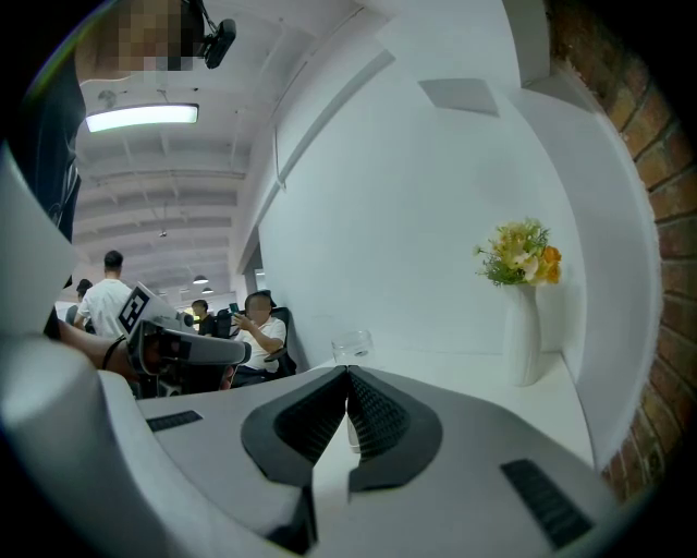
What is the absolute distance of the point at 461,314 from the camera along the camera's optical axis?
1.460 ft

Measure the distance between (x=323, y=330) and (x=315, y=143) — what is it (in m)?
1.269

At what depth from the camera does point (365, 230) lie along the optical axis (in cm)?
70.2

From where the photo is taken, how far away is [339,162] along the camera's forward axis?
77.1 centimetres

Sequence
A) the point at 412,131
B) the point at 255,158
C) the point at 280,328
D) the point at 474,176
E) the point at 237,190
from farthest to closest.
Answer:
1. the point at 237,190
2. the point at 255,158
3. the point at 280,328
4. the point at 412,131
5. the point at 474,176

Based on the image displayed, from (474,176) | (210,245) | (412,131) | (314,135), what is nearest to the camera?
(474,176)

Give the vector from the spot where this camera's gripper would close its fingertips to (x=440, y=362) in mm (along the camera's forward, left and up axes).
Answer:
(345, -296, -210)

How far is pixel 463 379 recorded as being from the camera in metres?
0.343

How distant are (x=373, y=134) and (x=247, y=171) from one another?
2.570 meters

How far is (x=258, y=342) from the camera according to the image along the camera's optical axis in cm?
104.0

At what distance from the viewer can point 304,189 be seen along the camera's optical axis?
105.2 cm

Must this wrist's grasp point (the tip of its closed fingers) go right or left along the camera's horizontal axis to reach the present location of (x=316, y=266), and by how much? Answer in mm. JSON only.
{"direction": "left", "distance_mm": 202}

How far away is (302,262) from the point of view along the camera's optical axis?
46.04 inches

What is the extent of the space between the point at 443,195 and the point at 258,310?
1443 millimetres

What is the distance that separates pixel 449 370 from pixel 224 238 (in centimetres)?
506.5

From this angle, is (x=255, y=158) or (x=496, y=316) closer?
(x=496, y=316)

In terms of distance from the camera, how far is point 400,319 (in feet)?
2.035

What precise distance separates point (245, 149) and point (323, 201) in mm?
2331

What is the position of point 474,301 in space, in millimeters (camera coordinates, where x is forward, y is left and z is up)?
(412, -365, -64)

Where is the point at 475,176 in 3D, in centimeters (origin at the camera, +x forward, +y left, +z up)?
(36.2, -36.6, 30.1)

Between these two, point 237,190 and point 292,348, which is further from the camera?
point 237,190

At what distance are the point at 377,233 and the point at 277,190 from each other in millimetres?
1306

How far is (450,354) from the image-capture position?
46.5 centimetres

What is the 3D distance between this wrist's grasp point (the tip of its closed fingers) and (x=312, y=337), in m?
1.182

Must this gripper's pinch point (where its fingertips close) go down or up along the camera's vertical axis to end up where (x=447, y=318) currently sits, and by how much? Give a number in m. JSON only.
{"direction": "down", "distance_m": 0.074}

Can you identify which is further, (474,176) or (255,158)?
(255,158)

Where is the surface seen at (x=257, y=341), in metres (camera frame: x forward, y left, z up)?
(1.037, 0.649, -0.439)
